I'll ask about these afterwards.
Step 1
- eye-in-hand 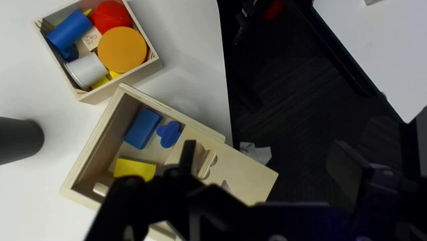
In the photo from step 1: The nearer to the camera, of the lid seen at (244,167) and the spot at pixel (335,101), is the lid seen at (244,167).
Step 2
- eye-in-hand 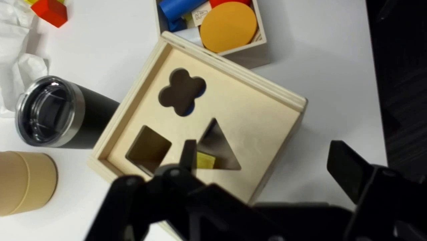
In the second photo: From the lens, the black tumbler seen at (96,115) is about 26 cm away.
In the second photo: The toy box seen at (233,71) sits 20 cm from the camera.
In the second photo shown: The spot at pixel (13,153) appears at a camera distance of 36 cm.
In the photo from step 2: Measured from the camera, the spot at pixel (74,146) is 25 cm away.
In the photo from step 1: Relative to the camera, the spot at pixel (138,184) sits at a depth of 11 cm.
